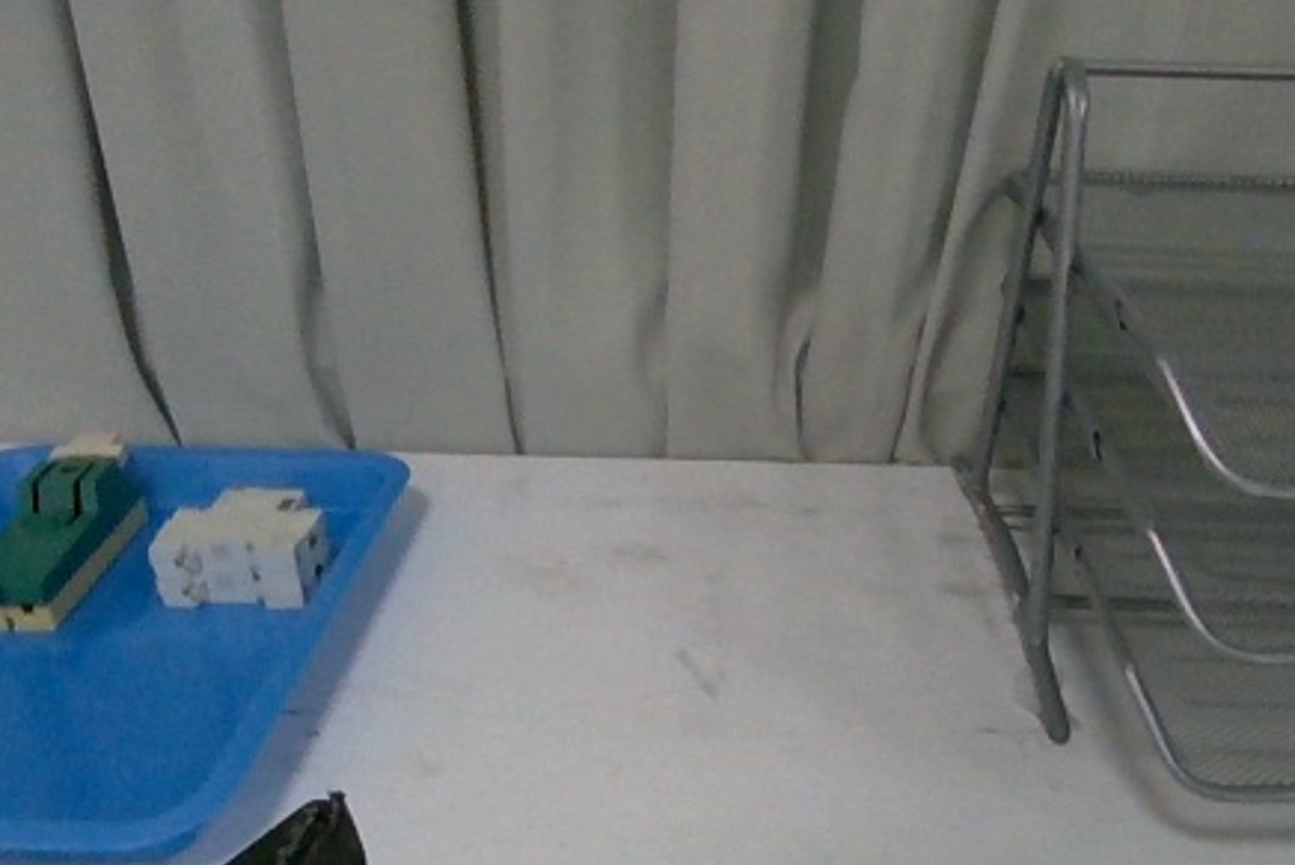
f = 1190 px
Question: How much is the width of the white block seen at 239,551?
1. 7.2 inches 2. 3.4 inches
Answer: 2. 3.4 inches

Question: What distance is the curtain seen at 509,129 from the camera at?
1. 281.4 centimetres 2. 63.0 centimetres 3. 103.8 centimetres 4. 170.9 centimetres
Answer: 2. 63.0 centimetres

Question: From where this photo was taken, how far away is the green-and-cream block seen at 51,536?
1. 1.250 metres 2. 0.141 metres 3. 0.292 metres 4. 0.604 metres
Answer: 4. 0.604 metres

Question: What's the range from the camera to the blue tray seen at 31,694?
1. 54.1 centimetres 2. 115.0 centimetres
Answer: 1. 54.1 centimetres

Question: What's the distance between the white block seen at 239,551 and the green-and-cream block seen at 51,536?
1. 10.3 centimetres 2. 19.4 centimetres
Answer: 1. 10.3 centimetres

